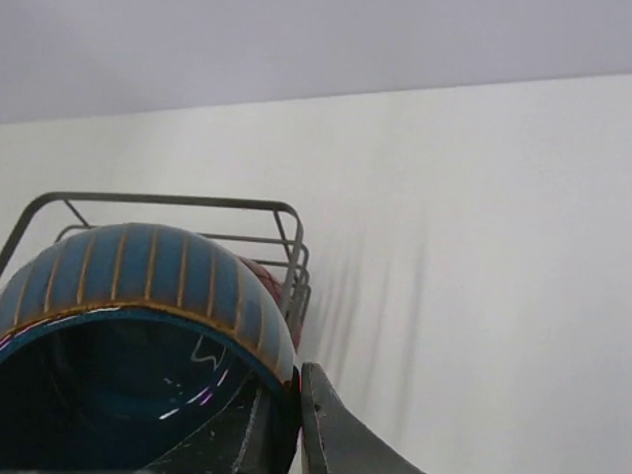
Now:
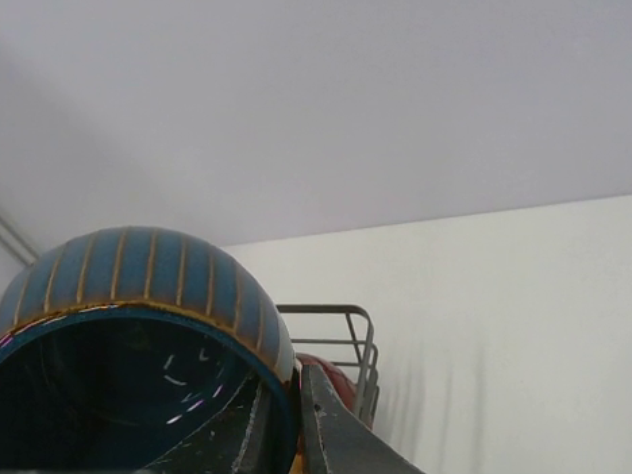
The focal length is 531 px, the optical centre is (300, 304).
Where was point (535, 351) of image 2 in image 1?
[479, 254]
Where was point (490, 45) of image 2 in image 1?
out of view
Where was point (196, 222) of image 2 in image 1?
[112, 80]
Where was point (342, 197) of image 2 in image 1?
[281, 60]
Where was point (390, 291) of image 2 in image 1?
[331, 175]
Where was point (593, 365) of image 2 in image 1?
[537, 272]
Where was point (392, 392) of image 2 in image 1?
[325, 291]
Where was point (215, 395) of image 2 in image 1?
moved
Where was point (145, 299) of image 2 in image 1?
moved
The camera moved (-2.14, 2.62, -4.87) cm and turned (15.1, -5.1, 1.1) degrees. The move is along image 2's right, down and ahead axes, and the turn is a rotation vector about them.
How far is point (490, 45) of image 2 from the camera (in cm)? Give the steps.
In image 1: out of view, so can't triangulate
Estimated depth: about 45.2 cm
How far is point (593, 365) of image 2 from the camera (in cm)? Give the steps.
In image 1: (537, 272)
Lens distortion: small
With the camera's turn undone = (537, 272) rotated by (-15.1, 5.1, -1.1) degrees = (602, 410)
Disparity in y = 410 - 365 = 45 px
Pixels from centre = 410 - 304 = 106 px
Depth = (focal length * move down - pixels from centre * move ahead) / disparity = (531 * 2.62 - 106 * (-4.87)) / 45 = (1391.22 - (-516.22)) / 45 = 1907.44 / 45 = 42.4 cm
